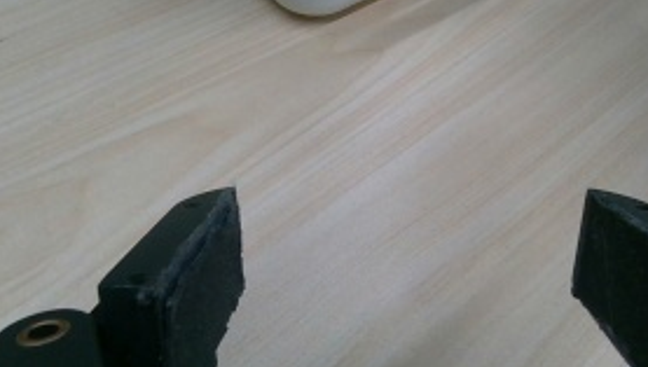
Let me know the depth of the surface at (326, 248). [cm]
About 17.5cm
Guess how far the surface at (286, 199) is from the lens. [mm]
About 187mm
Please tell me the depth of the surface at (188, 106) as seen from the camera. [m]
About 0.211m
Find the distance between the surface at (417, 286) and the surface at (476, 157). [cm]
About 6.1cm
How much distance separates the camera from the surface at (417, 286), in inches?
About 6.6in
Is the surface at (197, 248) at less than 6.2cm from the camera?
No
